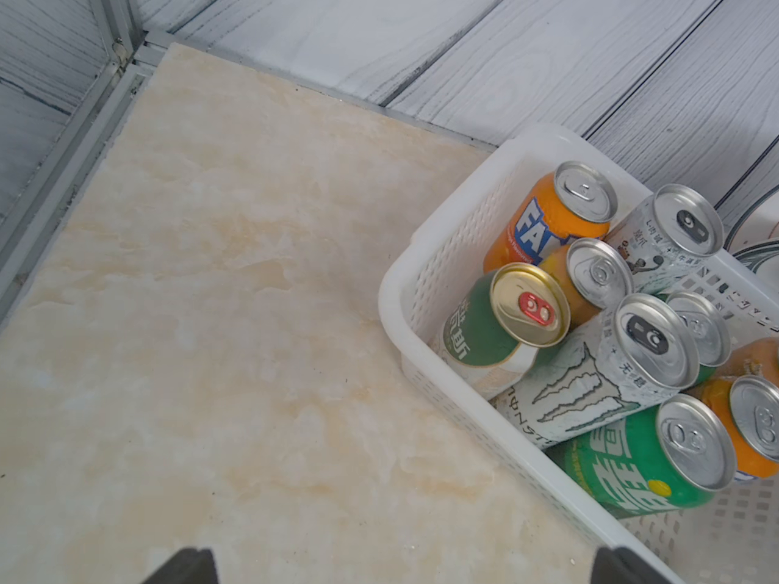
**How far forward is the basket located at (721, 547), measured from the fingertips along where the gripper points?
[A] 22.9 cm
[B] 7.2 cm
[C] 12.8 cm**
C

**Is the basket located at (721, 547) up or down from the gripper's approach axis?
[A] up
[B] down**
B

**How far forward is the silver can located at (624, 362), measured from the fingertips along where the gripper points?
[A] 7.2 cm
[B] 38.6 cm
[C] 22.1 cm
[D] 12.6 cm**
D

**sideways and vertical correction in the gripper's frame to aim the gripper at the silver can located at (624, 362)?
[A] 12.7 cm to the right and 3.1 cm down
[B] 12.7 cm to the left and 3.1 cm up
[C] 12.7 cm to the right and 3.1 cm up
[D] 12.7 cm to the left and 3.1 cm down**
A

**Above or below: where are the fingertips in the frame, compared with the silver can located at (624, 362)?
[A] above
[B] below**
B

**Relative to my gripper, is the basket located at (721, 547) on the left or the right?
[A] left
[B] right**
B

